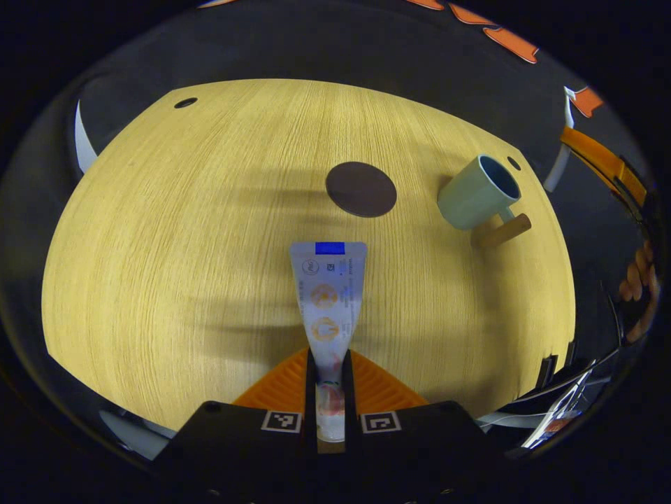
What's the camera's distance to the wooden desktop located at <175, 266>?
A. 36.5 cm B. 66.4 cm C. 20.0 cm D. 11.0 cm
C
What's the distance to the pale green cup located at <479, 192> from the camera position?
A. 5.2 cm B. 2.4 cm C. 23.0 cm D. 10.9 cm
C
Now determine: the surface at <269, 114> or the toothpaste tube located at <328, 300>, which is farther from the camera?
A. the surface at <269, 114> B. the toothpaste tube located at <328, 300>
A
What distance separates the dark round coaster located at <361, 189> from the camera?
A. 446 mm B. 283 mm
B
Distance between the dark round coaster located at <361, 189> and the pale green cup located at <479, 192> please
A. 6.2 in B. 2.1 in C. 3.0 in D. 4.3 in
A
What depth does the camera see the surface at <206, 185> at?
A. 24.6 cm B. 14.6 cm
A
